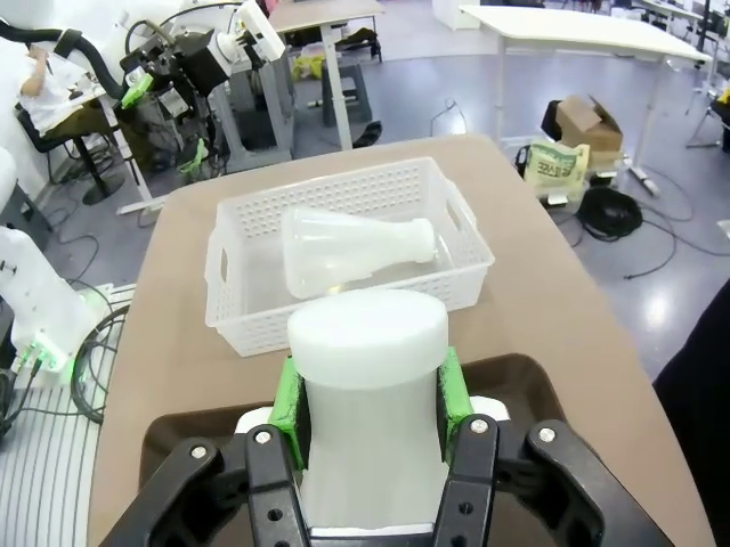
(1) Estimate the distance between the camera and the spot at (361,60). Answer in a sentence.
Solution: The camera is separated from the spot at (361,60) by 3.69 m.
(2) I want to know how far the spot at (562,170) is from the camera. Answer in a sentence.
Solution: The spot at (562,170) is at a depth of 1.67 m.
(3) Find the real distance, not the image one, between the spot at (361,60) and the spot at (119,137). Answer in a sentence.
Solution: The direct distance between the spot at (361,60) and the spot at (119,137) works out to 2.59 m.
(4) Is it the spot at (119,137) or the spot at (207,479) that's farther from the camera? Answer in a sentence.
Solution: For the spot at (119,137) versus the spot at (207,479), the deeper object is the spot at (119,137).
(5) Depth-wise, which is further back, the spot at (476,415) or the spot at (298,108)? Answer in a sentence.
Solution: Of the spot at (476,415) and the spot at (298,108), the camera is farther from the spot at (298,108).
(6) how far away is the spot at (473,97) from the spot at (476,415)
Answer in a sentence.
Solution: Measured point to point, the spot at (476,415) and the spot at (473,97) are 3.28 m apart.
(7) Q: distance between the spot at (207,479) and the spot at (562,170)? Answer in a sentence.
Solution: Between the spot at (207,479) and the spot at (562,170), the distance is 1.92 m.
